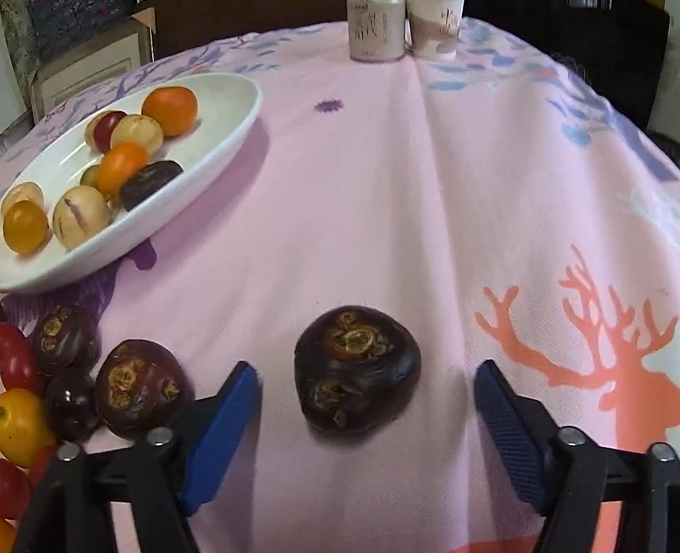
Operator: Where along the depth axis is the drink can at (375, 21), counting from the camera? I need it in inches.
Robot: 11.7 in.
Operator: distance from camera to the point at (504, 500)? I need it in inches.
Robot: 3.4 in.
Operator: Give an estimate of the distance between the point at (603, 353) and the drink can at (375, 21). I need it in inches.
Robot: 14.3 in.
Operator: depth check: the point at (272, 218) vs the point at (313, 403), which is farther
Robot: The point at (272, 218).
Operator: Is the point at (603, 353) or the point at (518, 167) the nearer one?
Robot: The point at (603, 353).
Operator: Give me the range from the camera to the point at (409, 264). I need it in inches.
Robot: 5.8 in.
